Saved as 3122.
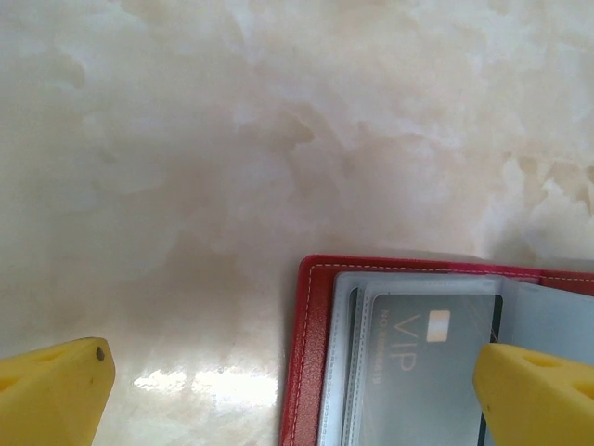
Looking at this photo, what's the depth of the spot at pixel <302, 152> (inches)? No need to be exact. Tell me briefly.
Maybe 5 inches.
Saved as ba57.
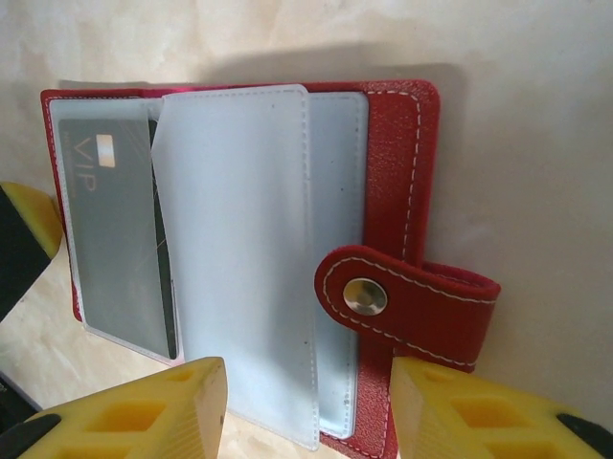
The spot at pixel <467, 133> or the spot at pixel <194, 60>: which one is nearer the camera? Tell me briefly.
The spot at pixel <467, 133> sits closer.
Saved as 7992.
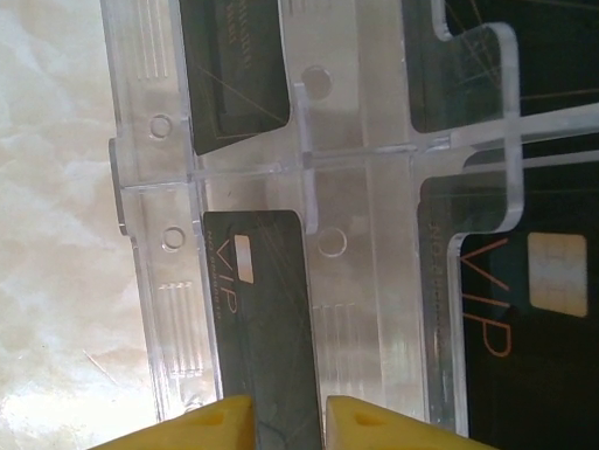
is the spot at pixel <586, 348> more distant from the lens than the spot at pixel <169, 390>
no
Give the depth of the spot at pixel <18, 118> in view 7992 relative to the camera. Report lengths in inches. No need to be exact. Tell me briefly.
It's about 6 inches away.
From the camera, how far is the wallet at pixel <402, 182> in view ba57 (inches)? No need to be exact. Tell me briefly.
Somewhere near 3 inches.
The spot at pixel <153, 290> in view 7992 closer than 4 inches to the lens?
no
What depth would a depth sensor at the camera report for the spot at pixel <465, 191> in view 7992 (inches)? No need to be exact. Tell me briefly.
It's 3 inches away.
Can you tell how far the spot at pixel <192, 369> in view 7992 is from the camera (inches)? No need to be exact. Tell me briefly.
Roughly 6 inches from the viewpoint.
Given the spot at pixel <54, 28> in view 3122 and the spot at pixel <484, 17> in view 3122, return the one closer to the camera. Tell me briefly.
The spot at pixel <54, 28> in view 3122, I think.
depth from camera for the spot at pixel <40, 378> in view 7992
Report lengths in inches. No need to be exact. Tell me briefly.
About 6 inches.
